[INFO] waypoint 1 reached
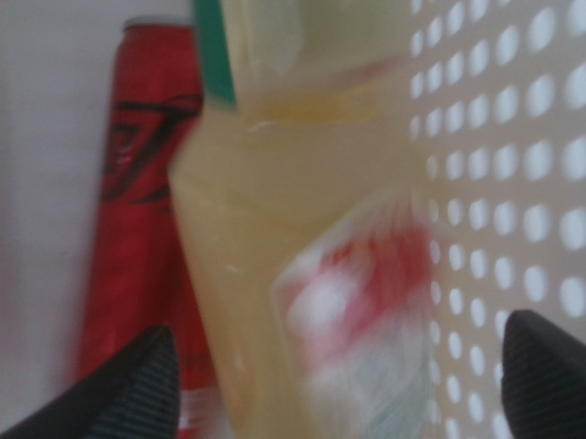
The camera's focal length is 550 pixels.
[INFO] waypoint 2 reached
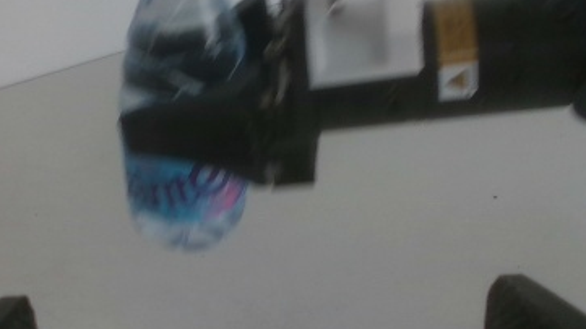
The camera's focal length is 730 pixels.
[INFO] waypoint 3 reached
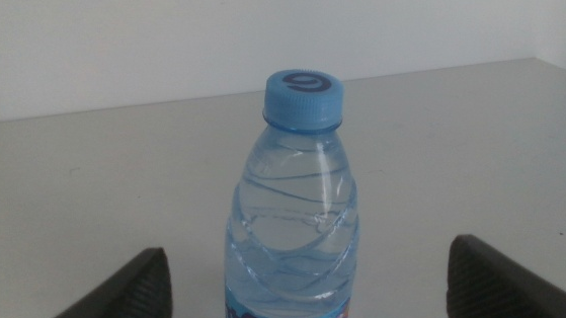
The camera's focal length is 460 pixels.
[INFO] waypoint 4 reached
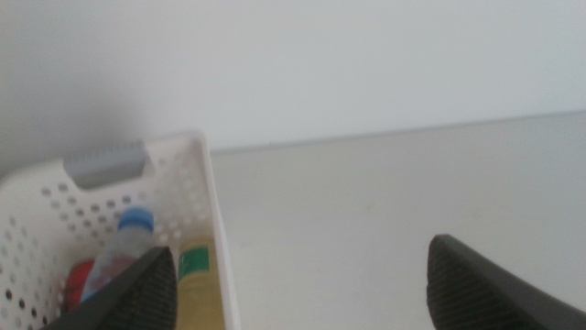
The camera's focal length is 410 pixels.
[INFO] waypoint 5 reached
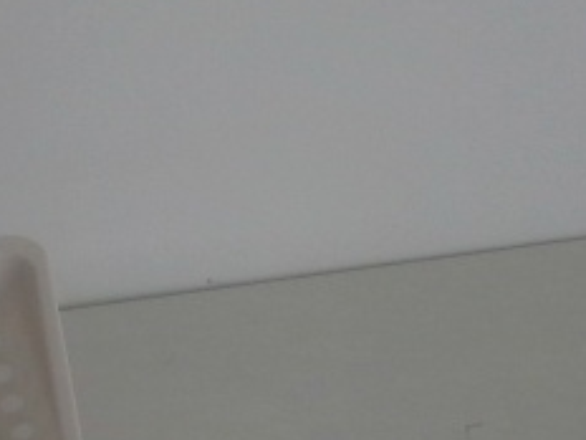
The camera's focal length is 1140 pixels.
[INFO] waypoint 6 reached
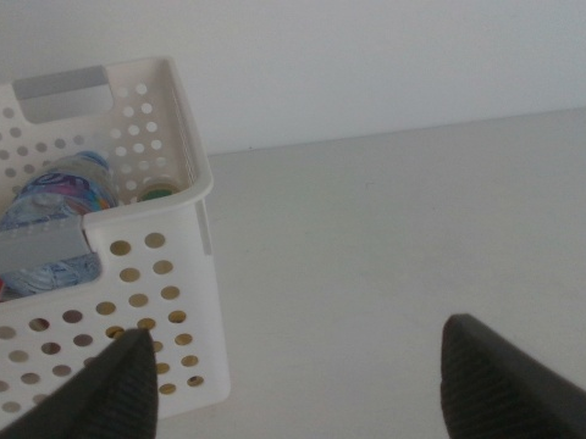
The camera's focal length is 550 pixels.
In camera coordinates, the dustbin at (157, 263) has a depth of 26.0 cm.
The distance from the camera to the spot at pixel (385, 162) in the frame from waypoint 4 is 52.0 cm.
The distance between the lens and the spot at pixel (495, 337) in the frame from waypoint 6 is 10.3 cm.
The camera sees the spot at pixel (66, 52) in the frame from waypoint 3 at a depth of 48.3 cm.
